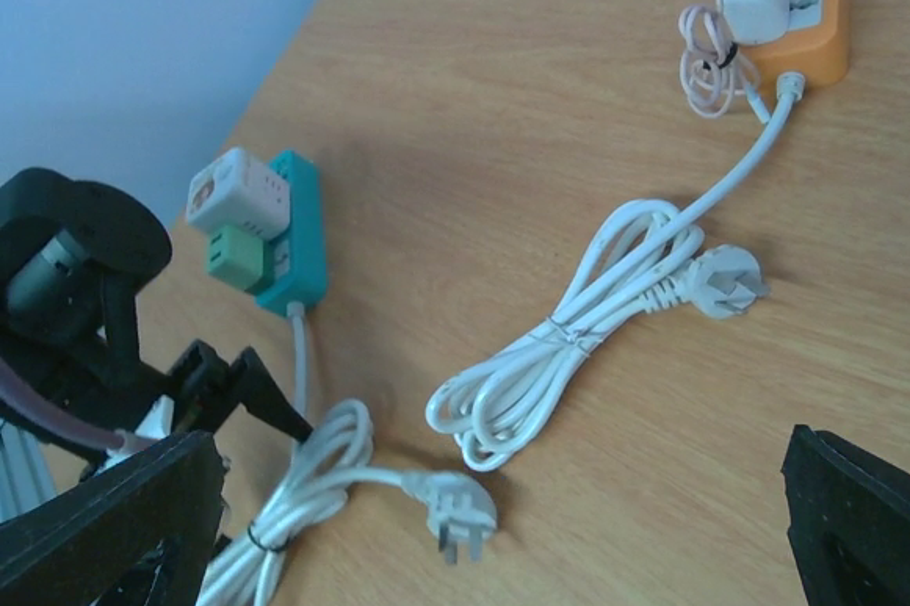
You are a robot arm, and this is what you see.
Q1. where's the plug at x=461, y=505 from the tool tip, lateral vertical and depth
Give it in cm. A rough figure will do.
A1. Left: 2 cm; down: 18 cm; forward: 15 cm

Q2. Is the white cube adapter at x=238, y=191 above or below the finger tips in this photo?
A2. Above

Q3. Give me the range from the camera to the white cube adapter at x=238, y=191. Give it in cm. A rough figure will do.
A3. 46 cm

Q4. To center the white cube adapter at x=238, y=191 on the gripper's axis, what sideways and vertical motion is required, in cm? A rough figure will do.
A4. Left: 20 cm; down: 9 cm

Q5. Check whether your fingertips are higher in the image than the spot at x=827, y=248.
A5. No

